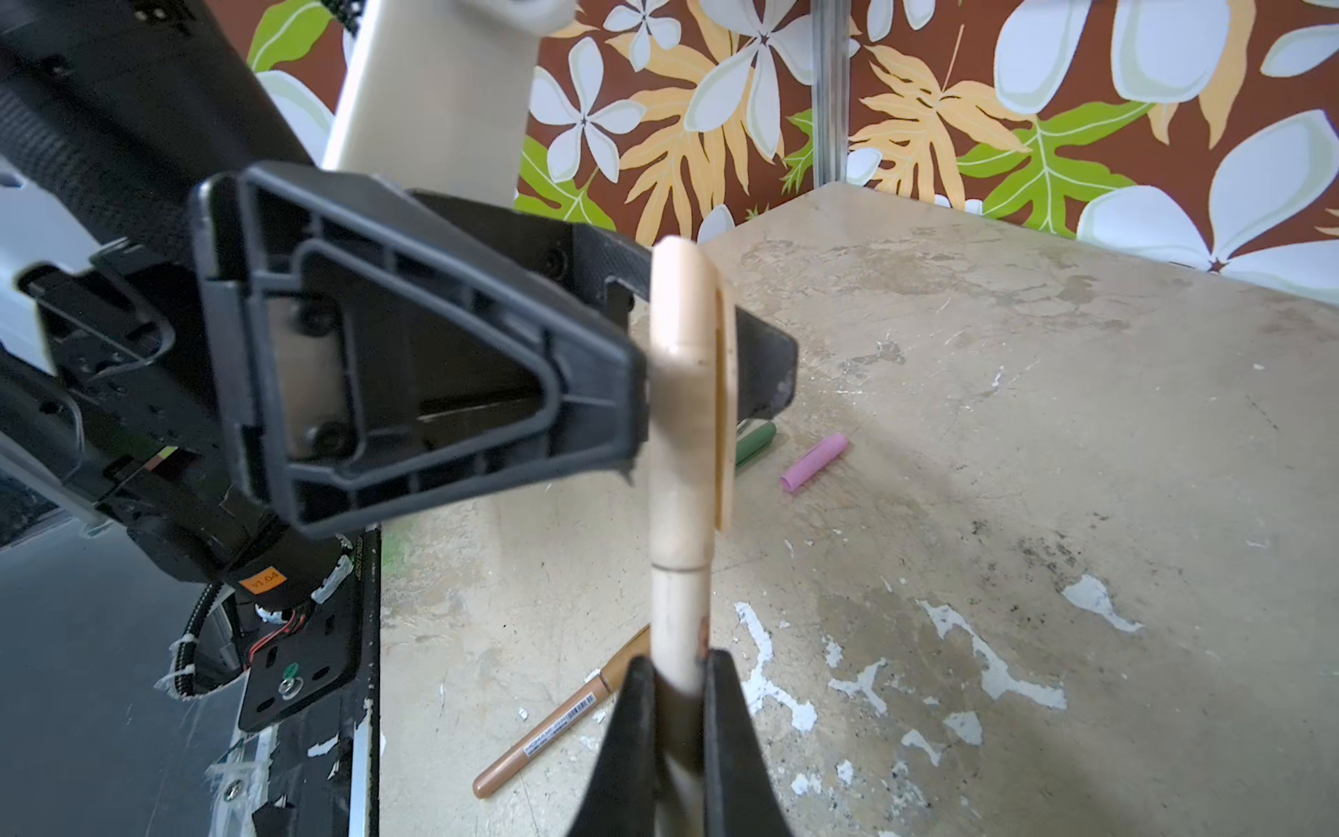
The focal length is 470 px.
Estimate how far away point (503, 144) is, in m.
0.13
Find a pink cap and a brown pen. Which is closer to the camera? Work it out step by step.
Pink cap: at (825, 451), depth ≈ 34.1 cm
Brown pen: at (537, 739), depth ≈ 25.2 cm
Comparison: 25.2 < 34.1
Closer: brown pen
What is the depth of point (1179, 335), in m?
0.36
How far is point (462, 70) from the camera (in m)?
0.12
